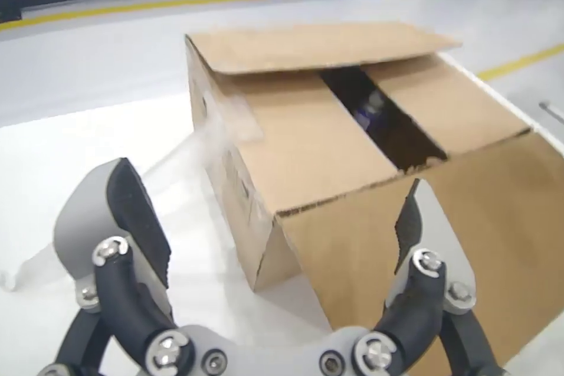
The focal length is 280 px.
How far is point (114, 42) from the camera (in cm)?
166.6
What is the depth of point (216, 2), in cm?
208.3
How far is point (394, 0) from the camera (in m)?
2.565
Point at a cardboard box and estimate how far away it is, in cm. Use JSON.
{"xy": [310, 197], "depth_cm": 18.8}
